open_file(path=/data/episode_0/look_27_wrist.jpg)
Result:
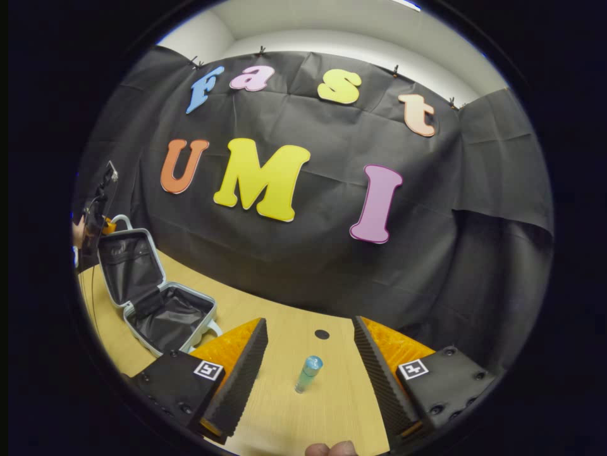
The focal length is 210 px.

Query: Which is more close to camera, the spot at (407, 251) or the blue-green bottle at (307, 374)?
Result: The blue-green bottle at (307, 374) sits closer.
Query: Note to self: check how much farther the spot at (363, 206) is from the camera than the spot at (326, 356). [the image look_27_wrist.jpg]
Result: It's 22.3 cm farther away.
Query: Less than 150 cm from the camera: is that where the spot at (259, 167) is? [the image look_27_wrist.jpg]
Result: Yes
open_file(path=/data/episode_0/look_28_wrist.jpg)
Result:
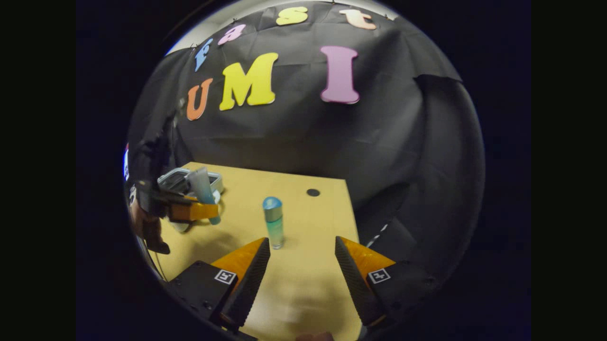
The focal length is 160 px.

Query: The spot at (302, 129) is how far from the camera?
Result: About 60.7 cm.
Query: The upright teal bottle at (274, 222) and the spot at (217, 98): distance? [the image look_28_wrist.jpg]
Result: It comes to 78.9 cm.
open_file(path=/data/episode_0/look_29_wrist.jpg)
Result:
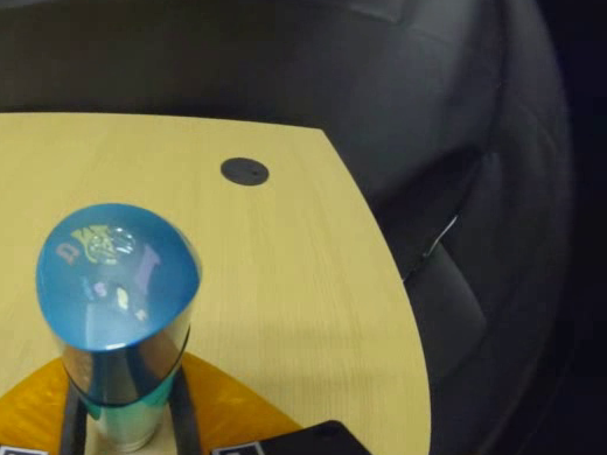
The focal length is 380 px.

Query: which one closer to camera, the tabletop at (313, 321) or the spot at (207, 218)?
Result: It looks like the tabletop at (313, 321) is nearer.
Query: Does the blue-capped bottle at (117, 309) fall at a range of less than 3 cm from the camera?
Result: No
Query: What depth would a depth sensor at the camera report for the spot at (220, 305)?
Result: Maybe 25.0 cm.
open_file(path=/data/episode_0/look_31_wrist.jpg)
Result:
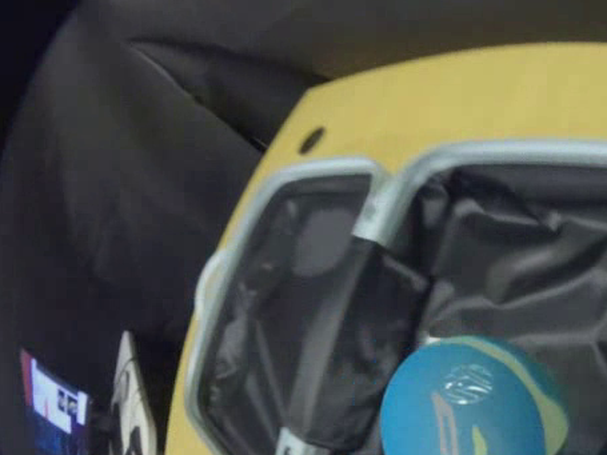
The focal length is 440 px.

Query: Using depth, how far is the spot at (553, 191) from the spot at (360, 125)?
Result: Roughly 31.1 cm.
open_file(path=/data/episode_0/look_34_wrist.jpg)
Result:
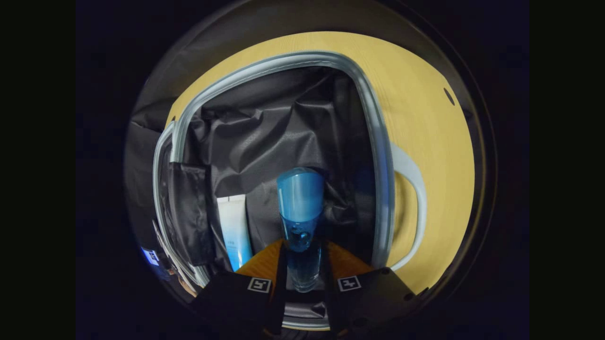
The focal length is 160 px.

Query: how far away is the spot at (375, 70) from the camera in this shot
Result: It's 14.6 cm away.
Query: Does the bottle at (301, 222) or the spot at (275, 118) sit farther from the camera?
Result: Farther: the spot at (275, 118)
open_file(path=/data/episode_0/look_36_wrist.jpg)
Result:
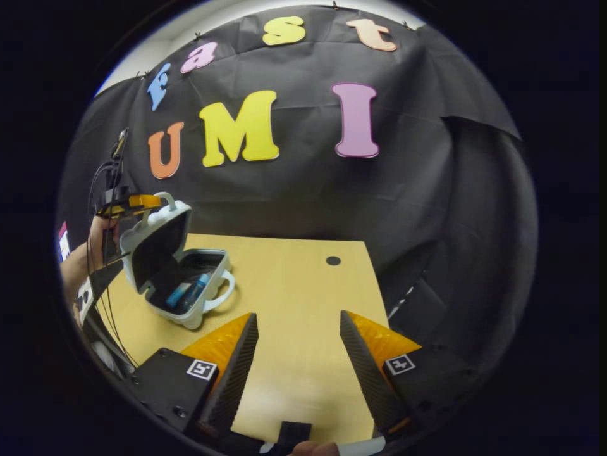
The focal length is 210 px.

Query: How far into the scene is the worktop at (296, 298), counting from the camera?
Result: Its depth is about 50.9 cm.
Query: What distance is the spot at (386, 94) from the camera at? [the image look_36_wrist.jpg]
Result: Depth: 53.9 cm.
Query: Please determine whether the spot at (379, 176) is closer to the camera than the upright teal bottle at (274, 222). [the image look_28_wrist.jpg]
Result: No
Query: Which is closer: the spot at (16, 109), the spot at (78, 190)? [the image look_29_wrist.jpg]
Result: Should be the spot at (78, 190).
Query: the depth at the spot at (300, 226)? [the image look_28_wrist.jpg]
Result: I'd say 38.3 cm.
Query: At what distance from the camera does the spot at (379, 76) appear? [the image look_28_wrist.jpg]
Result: About 45.6 cm from the camera.
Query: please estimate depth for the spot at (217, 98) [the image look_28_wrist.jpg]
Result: Roughly 61.7 cm from the viewpoint.
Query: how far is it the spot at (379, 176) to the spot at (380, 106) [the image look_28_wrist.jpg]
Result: Close to 35.4 cm.
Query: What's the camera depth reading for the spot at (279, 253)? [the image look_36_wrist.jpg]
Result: It's roughly 71.4 cm from the lens.
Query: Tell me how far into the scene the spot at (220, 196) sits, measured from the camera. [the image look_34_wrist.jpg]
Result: It's about 18.3 cm away.
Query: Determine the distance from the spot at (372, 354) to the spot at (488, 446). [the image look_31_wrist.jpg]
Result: Estimated: 23.3 cm.
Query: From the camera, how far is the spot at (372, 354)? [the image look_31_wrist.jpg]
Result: Approximately 28.2 cm.
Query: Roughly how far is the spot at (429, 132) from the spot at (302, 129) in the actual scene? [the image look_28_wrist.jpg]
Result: Around 60.3 cm, point to point.
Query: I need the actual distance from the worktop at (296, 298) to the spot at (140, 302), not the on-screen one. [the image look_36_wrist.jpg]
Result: roughly 50.9 cm
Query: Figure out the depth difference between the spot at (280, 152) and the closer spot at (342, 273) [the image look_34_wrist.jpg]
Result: By about 8.9 cm.
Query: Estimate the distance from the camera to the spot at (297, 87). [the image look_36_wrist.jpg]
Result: It's about 57.0 cm away.
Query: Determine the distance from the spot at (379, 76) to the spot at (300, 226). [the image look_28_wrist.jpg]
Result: About 72.2 cm.
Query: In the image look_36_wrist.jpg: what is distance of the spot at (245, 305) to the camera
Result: The spot at (245, 305) sits about 48.0 cm away.
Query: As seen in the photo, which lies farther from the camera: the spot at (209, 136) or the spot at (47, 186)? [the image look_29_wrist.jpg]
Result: The spot at (209, 136).
